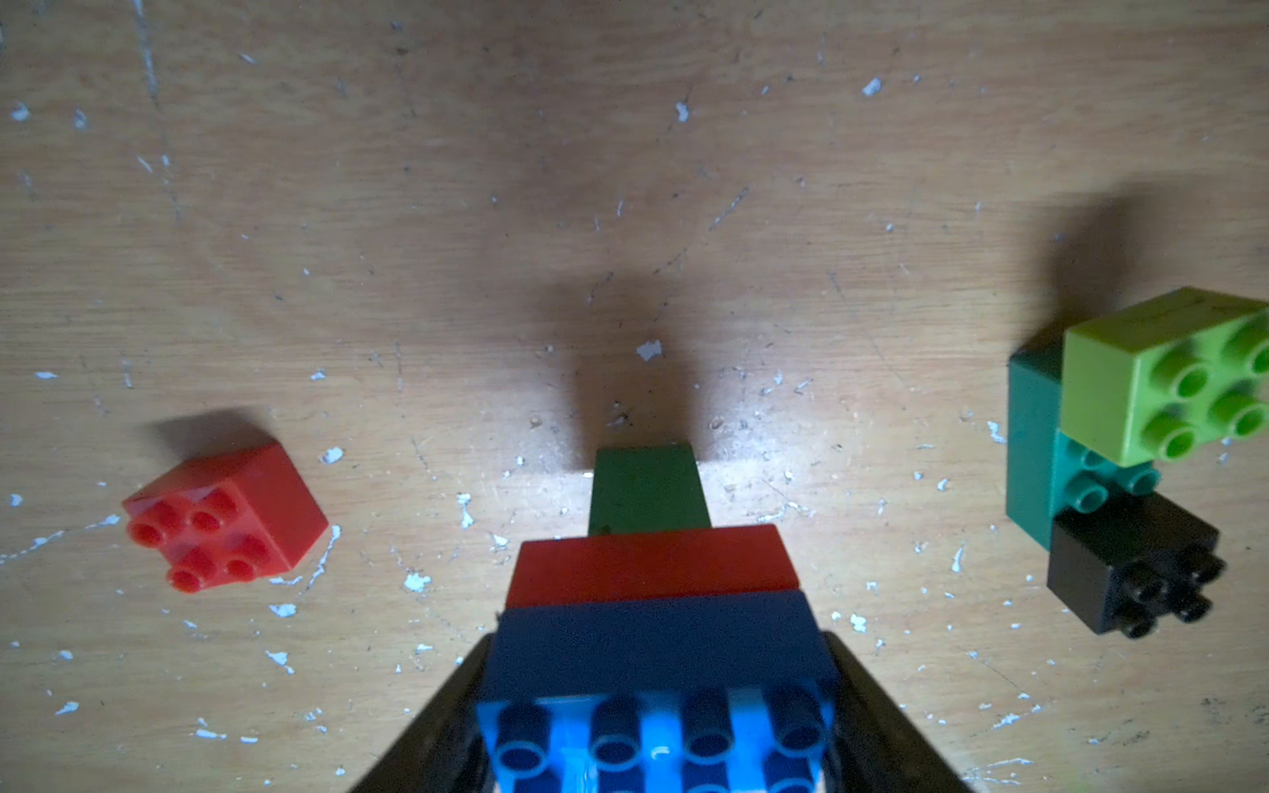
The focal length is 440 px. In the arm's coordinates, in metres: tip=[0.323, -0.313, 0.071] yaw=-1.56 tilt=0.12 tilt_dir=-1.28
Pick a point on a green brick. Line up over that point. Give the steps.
Green brick: at (1165, 367)
Spot straight below the gripper: (649, 653)
Gap right in the image ~ 0.124 m
Gap up in the image ~ 0.048 m
Image right, in the arm's axes = (cos(yaw), sin(yaw)) = (cos(-1.56), sin(-1.56)) = (0.011, -1.000)
Image up, in the arm's axes = (-sin(yaw), cos(yaw)) = (1.000, 0.011)
Move = gap right * image right + gap up * image up = 0.124 * (0.011, -1.000) + 0.048 * (1.000, 0.011) = (0.049, -0.123) m
Target = tip + move = (0.323, -0.313) + (0.049, -0.123) = (0.372, -0.436) m
Distance to move = sqrt(0.049**2 + (-0.123)**2) = 0.132 m
Lined up already (within 0.02 m)? 0.132 >= 0.02, so no
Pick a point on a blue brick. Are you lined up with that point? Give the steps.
Blue brick: at (566, 731)
Spot straight below the gripper: (649, 653)
Gap right in the image ~ -0.016 m
Gap up in the image ~ 0.012 m, ignoring height (the point only appears below the landing spot because of the viewpoint)
Image right, in the arm's axes = (cos(yaw), sin(yaw)) = (cos(-1.56), sin(-1.56)) = (0.011, -1.000)
Image up, in the arm's axes = (-sin(yaw), cos(yaw)) = (1.000, 0.011)
Move = gap right * image right + gap up * image up = -0.016 * (0.011, -1.000) + 0.012 * (1.000, 0.011) = (0.012, 0.016) m
Target = tip + move = (0.323, -0.313) + (0.012, 0.016) = (0.335, -0.297) m
Distance to move = sqrt(0.012**2 + 0.016**2) = 0.02000 m
Lined up (within 0.02 m)? 0.02000 >= 0.02, so no
